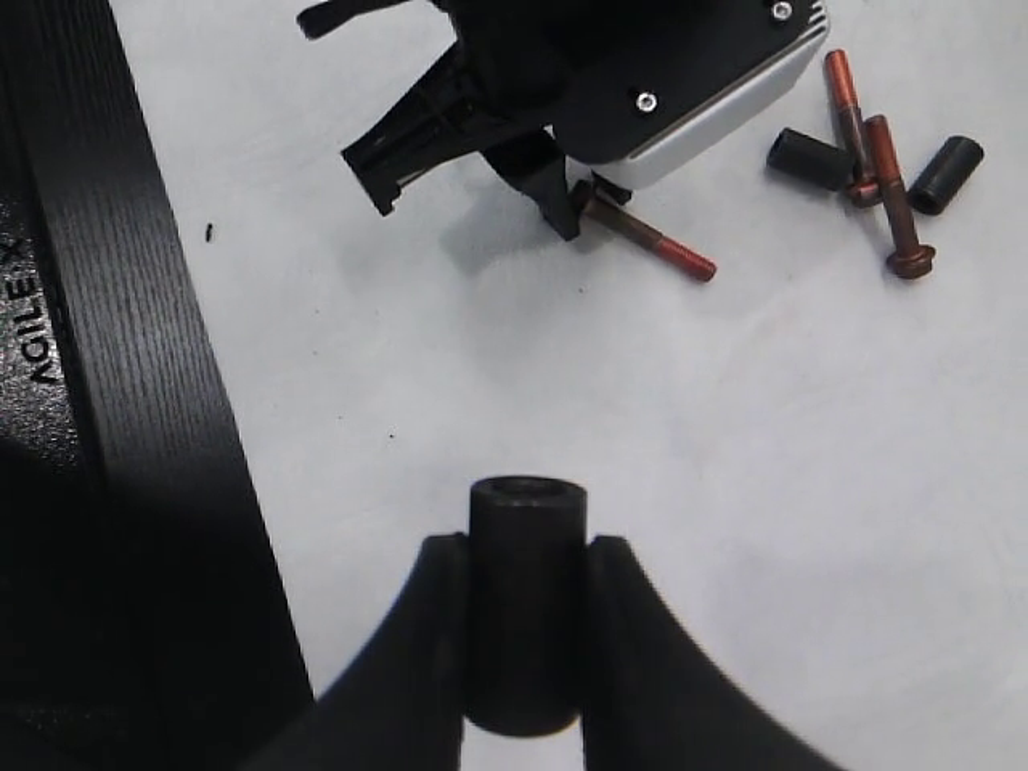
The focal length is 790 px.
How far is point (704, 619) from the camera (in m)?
0.349
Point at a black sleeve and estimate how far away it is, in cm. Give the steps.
Position in the image: (529, 603)
Edge pixels: (523, 736), (529, 478)
Span in the image = sqrt((529 - 523)^2 + (736 - 478)^2) = 258 px
Actual span: about 3.4 cm
Depth = focal length * actual span / span in the image = 790 * 3.4 / 258 = 10.4 cm
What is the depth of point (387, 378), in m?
0.351
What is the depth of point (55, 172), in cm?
35.0
